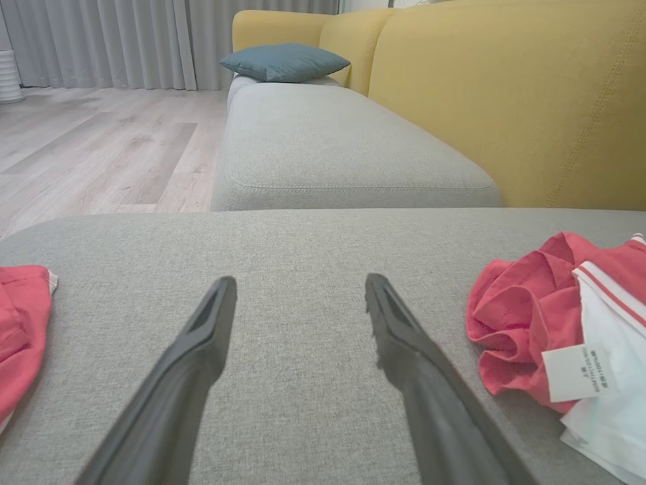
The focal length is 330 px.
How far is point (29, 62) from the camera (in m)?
2.961
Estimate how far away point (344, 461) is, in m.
0.166
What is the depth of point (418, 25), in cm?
105.0
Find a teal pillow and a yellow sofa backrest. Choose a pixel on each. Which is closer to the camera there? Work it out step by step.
Teal pillow: pixel (283, 61), depth ≈ 148.6 cm
Yellow sofa backrest: pixel (540, 101), depth ≈ 59.4 cm
Compare the depths: 59.4 < 148.6
Answer: yellow sofa backrest
